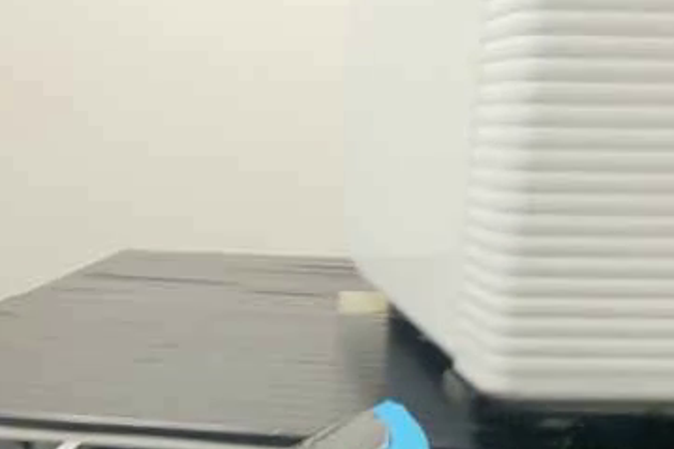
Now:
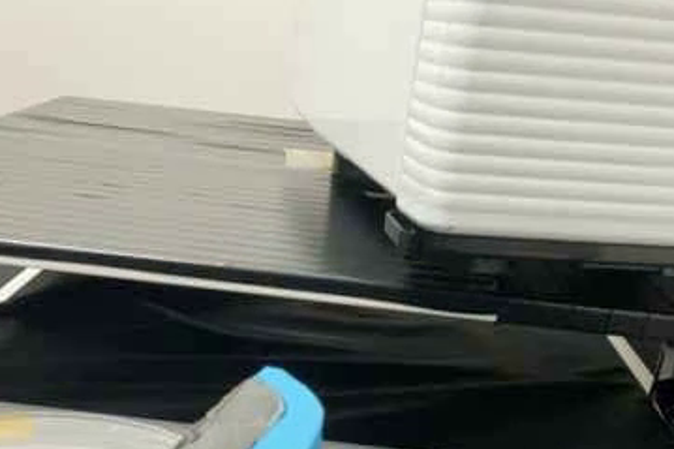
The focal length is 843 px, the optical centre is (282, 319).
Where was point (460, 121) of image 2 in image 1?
[517, 285]
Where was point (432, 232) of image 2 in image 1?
[495, 397]
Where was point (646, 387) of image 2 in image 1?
out of view
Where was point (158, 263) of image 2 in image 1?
[216, 433]
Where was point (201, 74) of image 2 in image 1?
[256, 220]
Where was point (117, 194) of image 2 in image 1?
[175, 356]
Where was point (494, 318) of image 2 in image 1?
out of view
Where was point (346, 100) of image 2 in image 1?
[398, 254]
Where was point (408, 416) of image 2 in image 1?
out of view
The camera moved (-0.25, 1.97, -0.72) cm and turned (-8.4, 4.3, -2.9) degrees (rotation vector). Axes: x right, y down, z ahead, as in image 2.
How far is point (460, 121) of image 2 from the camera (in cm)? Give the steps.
In image 1: (517, 285)
Lens distortion: small
Corrected for the turn = (517, 285) rotated by (8.4, -4.3, 2.9) degrees = (458, 172)
Shift in y = 172 − 121 = 51 px
Pixels from centre = 172 − 319 = -147 px
Depth = (focal length × move down − pixels from centre × move ahead) ÷ shift = (843 × 1.97 − (-147) × (-0.72)) ÷ 51 = (1660.71 − 105.84) ÷ 51 = 1554.87 ÷ 51 = 30.5 cm
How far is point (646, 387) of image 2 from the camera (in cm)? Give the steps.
In image 1: out of view, so can't triangulate
Depth by eye ≈ 68.8 cm
